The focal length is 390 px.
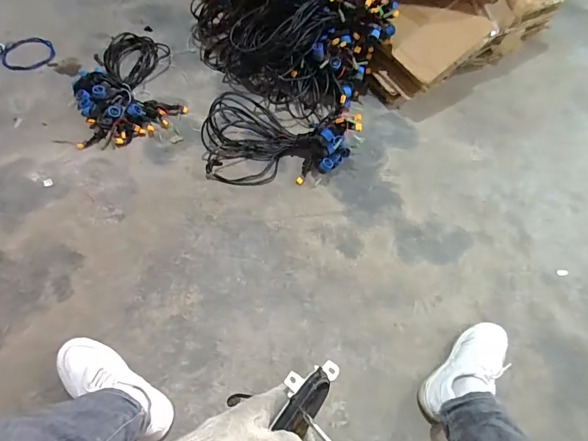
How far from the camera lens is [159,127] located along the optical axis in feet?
3.56

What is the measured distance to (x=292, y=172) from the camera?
106.7cm

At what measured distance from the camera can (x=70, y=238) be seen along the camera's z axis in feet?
2.96

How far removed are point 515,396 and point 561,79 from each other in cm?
104.4

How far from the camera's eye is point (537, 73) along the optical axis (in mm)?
1375

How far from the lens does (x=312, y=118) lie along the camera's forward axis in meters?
1.15

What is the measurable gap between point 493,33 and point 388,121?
391 millimetres

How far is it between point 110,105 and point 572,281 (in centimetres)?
131.7

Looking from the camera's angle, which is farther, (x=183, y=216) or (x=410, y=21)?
(x=410, y=21)

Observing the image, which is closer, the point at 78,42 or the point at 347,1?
the point at 347,1

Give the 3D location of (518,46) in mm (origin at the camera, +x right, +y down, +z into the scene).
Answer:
(744, -577, 1312)

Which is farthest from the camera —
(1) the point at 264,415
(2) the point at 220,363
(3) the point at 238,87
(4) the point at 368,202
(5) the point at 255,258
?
(3) the point at 238,87

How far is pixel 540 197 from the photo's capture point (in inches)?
44.04

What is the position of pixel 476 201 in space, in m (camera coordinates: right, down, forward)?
(0.509, -0.052, 1.101)

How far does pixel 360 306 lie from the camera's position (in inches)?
36.39

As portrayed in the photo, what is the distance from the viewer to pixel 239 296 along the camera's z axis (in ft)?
2.92

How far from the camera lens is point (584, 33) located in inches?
61.22

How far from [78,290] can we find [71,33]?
87.8 centimetres

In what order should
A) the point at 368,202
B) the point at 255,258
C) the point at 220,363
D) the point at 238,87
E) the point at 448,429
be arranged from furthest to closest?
1. the point at 238,87
2. the point at 368,202
3. the point at 255,258
4. the point at 220,363
5. the point at 448,429

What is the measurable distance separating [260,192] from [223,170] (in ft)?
0.38

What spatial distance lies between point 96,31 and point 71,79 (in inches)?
7.37

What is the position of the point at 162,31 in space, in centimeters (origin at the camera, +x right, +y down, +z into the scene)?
(-44.1, -63.2, 127.6)

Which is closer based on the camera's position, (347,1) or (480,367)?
(480,367)
